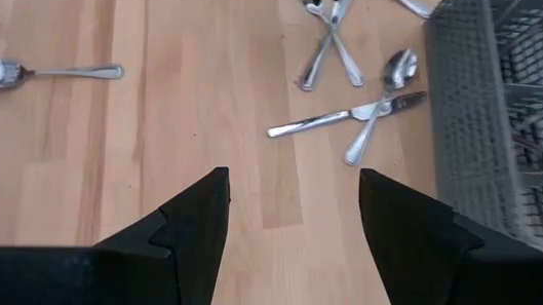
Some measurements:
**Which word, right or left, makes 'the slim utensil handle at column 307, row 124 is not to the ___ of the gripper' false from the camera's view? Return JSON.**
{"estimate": "right"}

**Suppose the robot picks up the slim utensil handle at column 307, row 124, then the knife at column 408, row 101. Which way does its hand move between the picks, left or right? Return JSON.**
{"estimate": "right"}

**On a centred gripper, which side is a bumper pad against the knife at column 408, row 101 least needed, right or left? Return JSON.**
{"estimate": "left"}

